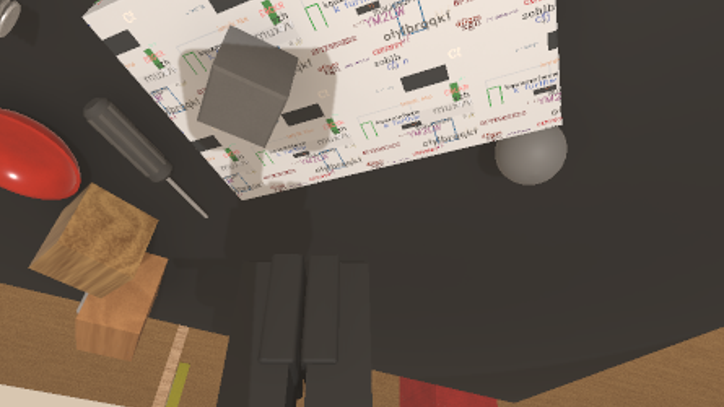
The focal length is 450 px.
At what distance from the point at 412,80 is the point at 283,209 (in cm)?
19.3

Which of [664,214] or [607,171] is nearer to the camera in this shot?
[607,171]

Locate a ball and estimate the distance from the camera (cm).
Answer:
[531, 155], 25.6 cm

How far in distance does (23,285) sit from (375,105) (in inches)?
19.57

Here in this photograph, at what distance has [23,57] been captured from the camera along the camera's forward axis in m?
0.268

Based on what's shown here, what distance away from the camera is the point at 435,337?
525 mm

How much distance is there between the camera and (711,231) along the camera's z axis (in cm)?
35.1

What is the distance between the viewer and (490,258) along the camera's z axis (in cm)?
39.5

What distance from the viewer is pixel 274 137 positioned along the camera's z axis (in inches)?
8.87

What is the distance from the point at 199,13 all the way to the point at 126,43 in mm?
38

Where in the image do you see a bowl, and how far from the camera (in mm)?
(12, 152), 323 mm

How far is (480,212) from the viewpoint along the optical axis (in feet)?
1.146

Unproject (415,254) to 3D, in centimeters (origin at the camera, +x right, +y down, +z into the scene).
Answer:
(4.8, 4.6, 39.8)

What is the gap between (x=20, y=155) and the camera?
325 millimetres

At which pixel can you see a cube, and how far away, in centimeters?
(248, 87), 16.9 centimeters

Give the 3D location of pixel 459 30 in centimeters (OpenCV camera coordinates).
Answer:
(3.8, -6.6, 17.9)

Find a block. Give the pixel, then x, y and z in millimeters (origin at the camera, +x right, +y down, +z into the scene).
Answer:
[95, 243], at (-201, 30, 332)

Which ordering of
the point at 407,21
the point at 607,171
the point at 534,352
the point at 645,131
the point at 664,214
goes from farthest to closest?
the point at 534,352
the point at 664,214
the point at 607,171
the point at 645,131
the point at 407,21

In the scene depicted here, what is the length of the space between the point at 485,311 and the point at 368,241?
169 millimetres

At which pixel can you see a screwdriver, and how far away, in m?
[132, 144], 0.293 m

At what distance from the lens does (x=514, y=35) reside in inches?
7.06

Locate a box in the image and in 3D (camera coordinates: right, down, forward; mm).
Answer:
(358,43), at (-1, -64, 185)
